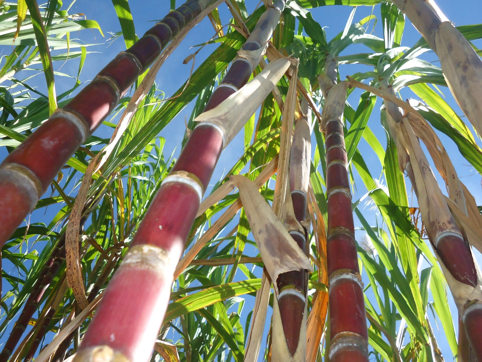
Guess how far the green sugarcane leaf at <210, 298> is from the lens. I need it in metres. Number only. 1.246
